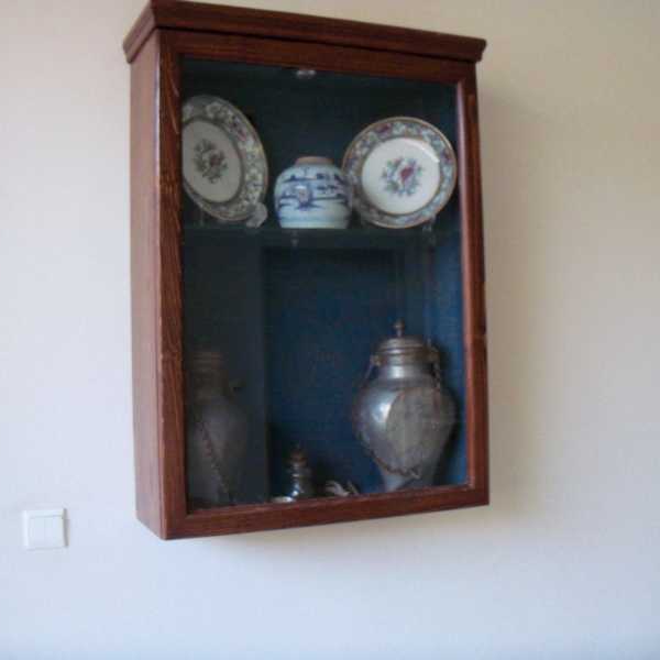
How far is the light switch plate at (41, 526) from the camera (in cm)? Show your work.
Edge pixels: (22, 528), (67, 528)
Actual size ≈ 9.4 cm
Apparent size = 67 - 22 = 45 px
Focal length ≈ 890 px
Distance = focal length × actual size / apparent size = 890 × 9.4 / 45 = 185.9 cm
